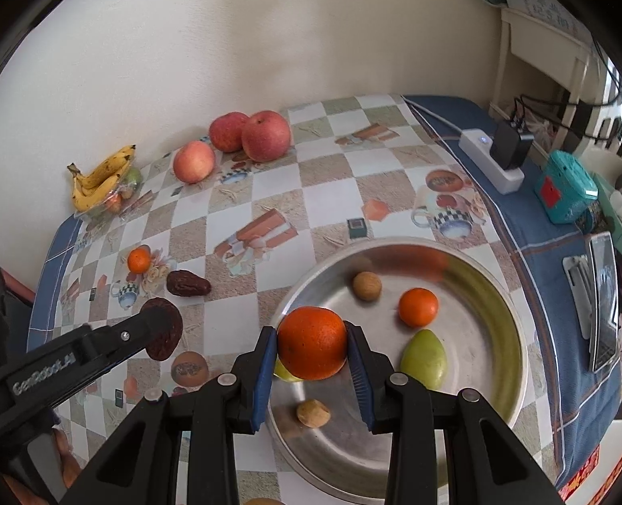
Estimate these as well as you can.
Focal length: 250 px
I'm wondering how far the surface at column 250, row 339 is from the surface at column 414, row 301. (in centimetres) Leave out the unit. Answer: 15.8
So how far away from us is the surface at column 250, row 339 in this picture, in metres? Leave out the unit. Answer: 0.227
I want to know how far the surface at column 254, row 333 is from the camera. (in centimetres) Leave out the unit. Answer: 23.0
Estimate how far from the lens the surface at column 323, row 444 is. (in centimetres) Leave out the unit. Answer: 16.2
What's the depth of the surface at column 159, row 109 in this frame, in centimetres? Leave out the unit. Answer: 37.6
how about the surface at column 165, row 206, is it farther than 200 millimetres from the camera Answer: Yes
